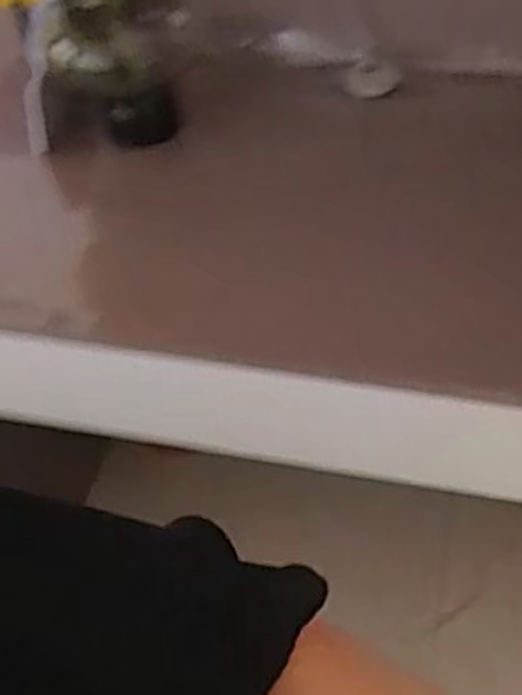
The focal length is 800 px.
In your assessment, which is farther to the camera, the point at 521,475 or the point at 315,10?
the point at 315,10

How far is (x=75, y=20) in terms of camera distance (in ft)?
3.316

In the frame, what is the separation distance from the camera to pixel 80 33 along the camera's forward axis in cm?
99.4

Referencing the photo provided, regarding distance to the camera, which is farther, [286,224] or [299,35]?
[286,224]

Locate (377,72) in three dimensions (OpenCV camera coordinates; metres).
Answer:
(0.167, -0.395, 1.138)

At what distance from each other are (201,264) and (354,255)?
26.1cm

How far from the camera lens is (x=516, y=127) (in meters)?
1.112

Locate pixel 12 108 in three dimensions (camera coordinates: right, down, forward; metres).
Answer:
(-0.479, -0.460, 1.549)

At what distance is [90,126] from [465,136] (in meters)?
0.523

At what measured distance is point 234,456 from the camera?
954 mm

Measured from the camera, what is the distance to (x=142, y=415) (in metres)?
0.912

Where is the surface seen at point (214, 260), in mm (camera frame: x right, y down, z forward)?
(-78, -147, 1343)

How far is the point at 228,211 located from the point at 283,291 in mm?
160

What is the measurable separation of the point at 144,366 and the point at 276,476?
0.224 metres

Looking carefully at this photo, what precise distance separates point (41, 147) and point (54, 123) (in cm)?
7.9

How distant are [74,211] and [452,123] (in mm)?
591

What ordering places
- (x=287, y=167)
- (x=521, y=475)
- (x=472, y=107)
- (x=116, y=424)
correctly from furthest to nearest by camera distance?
(x=287, y=167), (x=472, y=107), (x=116, y=424), (x=521, y=475)

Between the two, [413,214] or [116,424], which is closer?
[116,424]

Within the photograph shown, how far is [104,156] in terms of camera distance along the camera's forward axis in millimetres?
1244

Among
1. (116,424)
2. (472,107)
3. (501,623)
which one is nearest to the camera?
(116,424)

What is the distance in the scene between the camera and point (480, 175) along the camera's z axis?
1.168 meters

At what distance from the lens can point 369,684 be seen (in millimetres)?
360

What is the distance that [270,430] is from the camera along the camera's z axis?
882 mm
